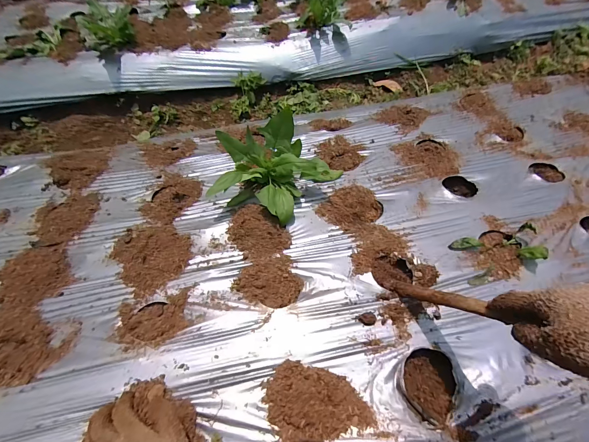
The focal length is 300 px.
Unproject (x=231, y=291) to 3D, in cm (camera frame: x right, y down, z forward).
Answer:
(-11.2, 12.6, 53.4)

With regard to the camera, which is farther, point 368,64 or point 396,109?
point 368,64

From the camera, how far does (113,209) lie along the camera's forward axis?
2.185ft

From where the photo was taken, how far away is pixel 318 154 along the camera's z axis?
759mm

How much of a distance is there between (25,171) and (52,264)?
1.199 ft

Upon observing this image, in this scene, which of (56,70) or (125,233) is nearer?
(125,233)

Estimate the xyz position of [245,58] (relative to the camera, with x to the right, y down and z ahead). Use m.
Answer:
(-0.205, -0.682, 1.259)

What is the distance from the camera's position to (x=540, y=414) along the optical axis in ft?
1.40

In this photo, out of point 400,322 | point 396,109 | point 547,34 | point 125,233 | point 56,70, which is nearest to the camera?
point 400,322

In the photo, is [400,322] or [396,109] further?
[396,109]

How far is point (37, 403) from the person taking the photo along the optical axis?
0.43 meters

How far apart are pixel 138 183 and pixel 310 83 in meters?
0.90

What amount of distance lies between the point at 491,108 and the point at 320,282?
0.73 metres

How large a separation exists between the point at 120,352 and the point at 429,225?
0.60 m

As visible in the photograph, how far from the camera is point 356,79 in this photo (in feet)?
4.37

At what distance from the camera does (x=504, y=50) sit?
136.2 cm

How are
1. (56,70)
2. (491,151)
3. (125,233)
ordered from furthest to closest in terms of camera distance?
(56,70) > (491,151) > (125,233)

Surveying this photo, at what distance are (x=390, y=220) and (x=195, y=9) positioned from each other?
147.5 centimetres

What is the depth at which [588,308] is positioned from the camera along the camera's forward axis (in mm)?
228

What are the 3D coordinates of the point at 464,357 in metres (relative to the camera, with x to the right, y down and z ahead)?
(0.265, 0.213, 0.467)

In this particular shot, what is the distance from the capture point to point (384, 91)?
1.28 metres

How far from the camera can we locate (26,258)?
0.56 m
